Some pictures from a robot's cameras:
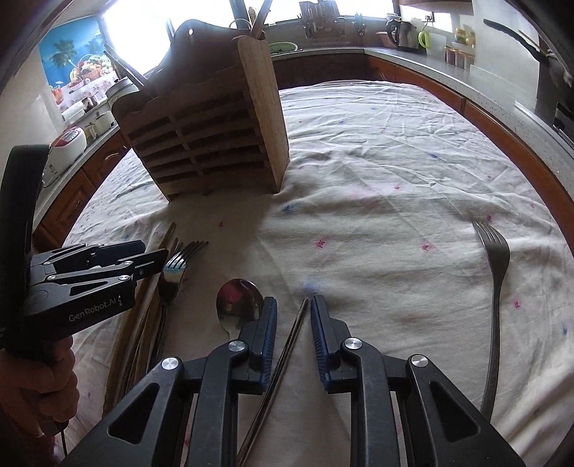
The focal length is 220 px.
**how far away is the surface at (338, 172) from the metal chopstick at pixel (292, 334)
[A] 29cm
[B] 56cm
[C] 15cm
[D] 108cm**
[C] 15cm

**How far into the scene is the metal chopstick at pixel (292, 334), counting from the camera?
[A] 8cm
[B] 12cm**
[B] 12cm

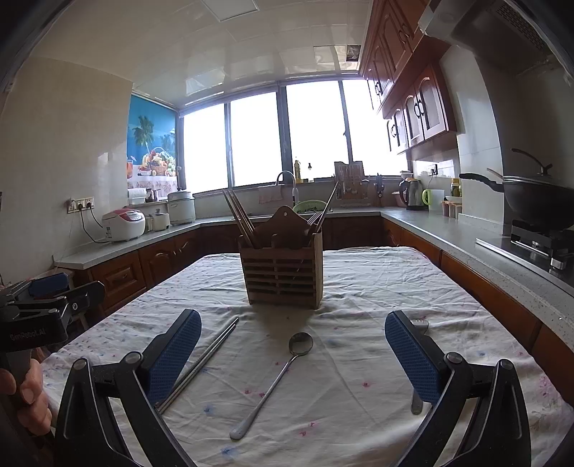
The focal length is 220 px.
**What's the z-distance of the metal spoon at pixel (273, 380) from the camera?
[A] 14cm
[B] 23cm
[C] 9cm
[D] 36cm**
[B] 23cm

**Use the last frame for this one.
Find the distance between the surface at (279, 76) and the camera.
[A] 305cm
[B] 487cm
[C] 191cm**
[C] 191cm

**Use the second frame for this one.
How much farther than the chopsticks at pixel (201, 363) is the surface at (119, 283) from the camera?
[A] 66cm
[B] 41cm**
[A] 66cm

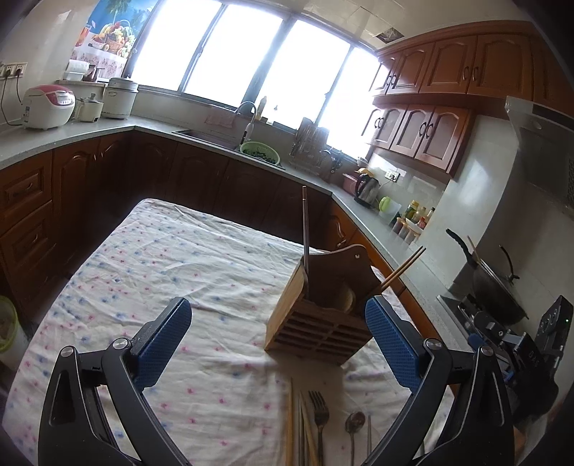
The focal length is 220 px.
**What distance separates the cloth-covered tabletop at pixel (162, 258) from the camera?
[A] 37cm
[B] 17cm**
[A] 37cm

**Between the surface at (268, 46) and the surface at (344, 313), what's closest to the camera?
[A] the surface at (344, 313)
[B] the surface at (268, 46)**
[A] the surface at (344, 313)

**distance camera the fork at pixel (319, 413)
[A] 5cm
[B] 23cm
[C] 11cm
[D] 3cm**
[B] 23cm

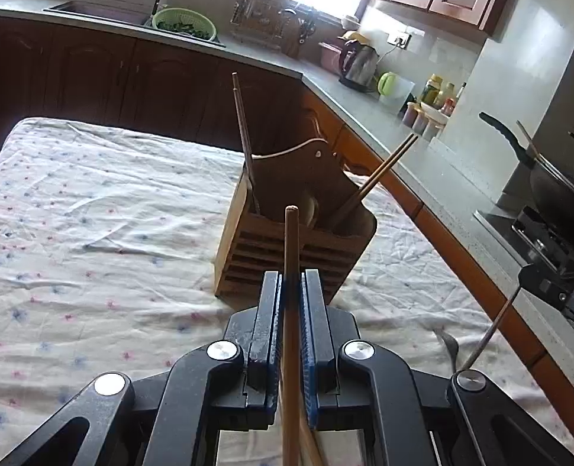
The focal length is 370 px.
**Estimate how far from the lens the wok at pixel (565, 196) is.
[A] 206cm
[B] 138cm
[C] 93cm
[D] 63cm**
[D] 63cm

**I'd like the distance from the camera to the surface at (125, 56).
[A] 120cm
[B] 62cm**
[A] 120cm

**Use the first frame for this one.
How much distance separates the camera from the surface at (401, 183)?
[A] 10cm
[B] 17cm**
[B] 17cm

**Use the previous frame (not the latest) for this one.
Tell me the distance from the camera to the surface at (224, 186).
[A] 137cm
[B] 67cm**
[A] 137cm

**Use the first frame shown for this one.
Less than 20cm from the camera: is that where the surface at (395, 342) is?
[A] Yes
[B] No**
[A] Yes

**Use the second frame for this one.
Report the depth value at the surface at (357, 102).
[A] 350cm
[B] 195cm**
[B] 195cm

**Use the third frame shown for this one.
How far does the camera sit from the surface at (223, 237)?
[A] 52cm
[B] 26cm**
[A] 52cm

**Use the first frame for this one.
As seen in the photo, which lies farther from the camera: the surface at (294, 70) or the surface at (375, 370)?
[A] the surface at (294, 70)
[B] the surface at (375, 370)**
[A] the surface at (294, 70)

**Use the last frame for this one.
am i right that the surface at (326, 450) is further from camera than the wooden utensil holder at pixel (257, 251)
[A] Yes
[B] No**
[B] No

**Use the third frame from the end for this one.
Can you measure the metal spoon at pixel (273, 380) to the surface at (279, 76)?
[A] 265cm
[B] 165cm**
[A] 265cm

